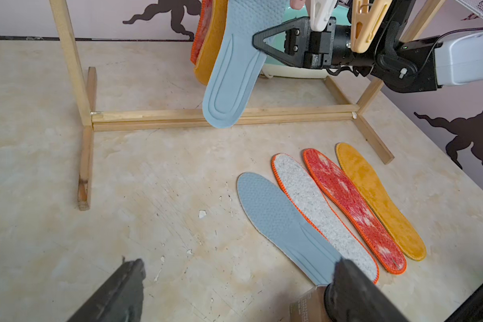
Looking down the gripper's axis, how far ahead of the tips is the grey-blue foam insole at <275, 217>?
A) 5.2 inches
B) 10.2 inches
B
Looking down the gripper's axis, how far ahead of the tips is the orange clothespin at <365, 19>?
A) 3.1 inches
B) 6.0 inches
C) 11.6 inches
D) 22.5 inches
C
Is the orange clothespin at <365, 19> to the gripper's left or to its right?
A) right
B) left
A
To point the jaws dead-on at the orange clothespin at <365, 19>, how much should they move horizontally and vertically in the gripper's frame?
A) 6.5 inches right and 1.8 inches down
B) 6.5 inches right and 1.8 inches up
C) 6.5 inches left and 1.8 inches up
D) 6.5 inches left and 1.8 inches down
B
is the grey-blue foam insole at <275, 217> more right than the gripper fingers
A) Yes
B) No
A
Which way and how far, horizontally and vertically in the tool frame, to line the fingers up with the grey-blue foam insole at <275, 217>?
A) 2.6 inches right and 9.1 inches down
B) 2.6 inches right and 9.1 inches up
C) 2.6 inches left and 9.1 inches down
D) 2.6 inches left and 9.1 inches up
A
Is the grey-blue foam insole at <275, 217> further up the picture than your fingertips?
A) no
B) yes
B
